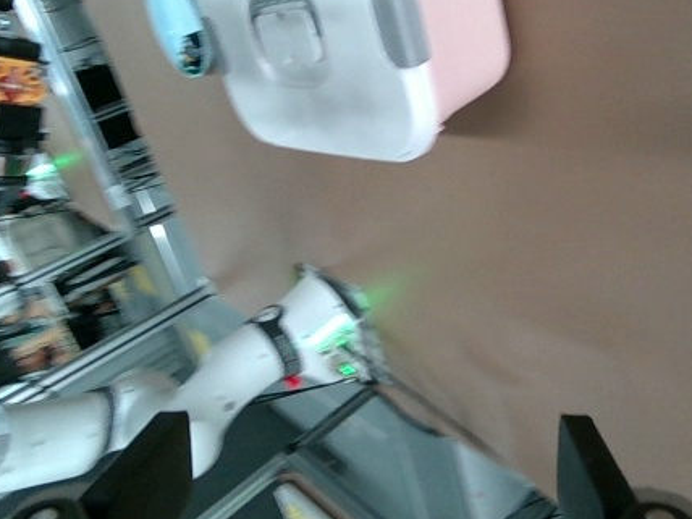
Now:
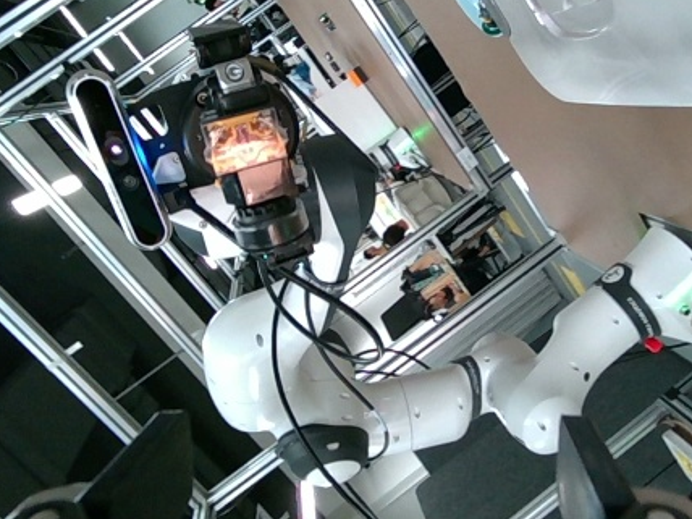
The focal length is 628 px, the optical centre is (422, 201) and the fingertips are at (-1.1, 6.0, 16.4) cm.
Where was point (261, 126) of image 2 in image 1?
[30, 75]
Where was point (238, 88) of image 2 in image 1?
[6, 36]
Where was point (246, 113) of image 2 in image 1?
[21, 60]
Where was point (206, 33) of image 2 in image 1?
out of view
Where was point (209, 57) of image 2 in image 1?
out of view
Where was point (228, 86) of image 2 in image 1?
out of view
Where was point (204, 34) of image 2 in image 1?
out of view
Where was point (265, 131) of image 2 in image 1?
[32, 81]
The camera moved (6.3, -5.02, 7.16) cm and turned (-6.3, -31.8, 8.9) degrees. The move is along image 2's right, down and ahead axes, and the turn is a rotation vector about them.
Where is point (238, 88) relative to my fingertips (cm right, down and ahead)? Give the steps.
In image 1: (6, 36)
Lens distortion: small
Without the rotation = (6, 36) rotated by (6.3, 31.8, -8.9) degrees = (376, 27)
Disparity in x = 376 - 238 = 138 px
Pixels from centre = 376 - 422 = -46 px
Depth = (focal length * move right - pixels from centre * move ahead) / disparity = (628 * 6.3 - (-46) * 7.16) / 138 = (3956.4 - (-329.36)) / 138 = 4285.76 / 138 = 31.1 cm
Right of the camera = (x - centre x) * depth / focal length = (238 - 422) * 31.1 / 628 = -9.1 cm
Down from the camera = (y - centre y) * depth / focal length = (88 - 201) * 31.1 / 628 = -5.6 cm
Offset = (right, down, depth) - fingertips = (-9.1, -5.6, 31.1) - (-1.1, 6.0, 16.4) = (-8.0, -11.6, 14.7) cm
Between the fingers? no
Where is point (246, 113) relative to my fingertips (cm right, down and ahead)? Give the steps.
In image 1: (21, 60)
Lens distortion: small
Without the rotation = (21, 60) rotated by (6.3, 31.8, -8.9) degrees = (390, 45)
Disparity in x = 390 - 246 = 144 px
Pixels from centre = 390 - 422 = -32 px
Depth = (focal length * move right - pixels from centre * move ahead) / disparity = (628 * 6.3 - (-32) * 7.16) / 144 = (3956.4 - (-229.12)) / 144 = 4185.52 / 144 = 29.1 cm
Right of the camera = (x - centre x) * depth / focal length = (246 - 422) * 29.1 / 628 = -8.2 cm
Down from the camera = (y - centre y) * depth / focal length = (113 - 201) * 29.1 / 628 = -4.1 cm
Offset = (right, down, depth) - fingertips = (-8.2, -4.1, 29.1) - (-1.1, 6.0, 16.4) = (-7.1, -10.1, 12.7) cm
Between the fingers? no
